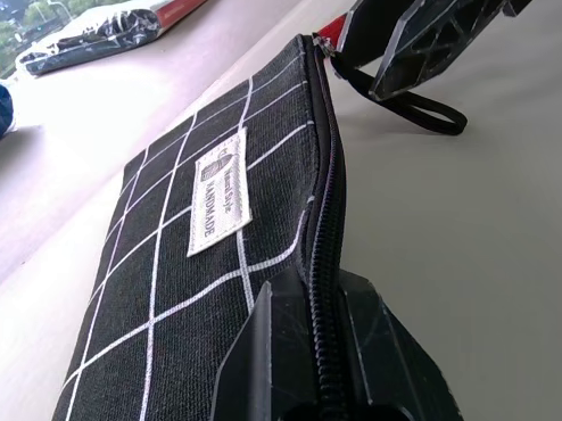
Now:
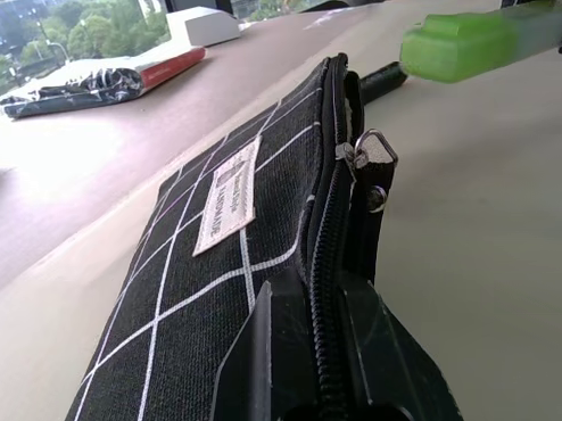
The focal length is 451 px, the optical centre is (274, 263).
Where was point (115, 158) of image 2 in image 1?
[145, 99]
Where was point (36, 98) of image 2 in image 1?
[56, 51]
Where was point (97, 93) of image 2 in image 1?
[114, 39]
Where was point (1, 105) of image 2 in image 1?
[22, 63]
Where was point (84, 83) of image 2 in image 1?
[101, 30]
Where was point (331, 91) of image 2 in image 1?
moved
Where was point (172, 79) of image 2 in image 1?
[188, 15]
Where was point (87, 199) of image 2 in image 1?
[125, 140]
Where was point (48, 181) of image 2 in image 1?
[83, 128]
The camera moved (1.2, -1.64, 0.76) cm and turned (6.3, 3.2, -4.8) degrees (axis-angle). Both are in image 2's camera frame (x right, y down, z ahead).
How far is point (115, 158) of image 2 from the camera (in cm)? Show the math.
In image 1: (145, 99)
Lens distortion: small
Without the rotation = (145, 99) rotated by (-6.3, -3.2, 4.8) degrees = (134, 140)
Disparity in x = 134 - 115 = 19 px
Pixels from centre = 134 - 274 = -140 px
Depth = (focal length * move right - pixels from centre * move ahead) / disparity = (451 * 1.2 - (-140) * 0.76) / 19 = (541.2 - (-106.4)) / 19 = 647.6 / 19 = 34.1 cm
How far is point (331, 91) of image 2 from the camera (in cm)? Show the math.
In image 1: it moved, so can't triangulate
Depth by eye ≈ 14.7 cm
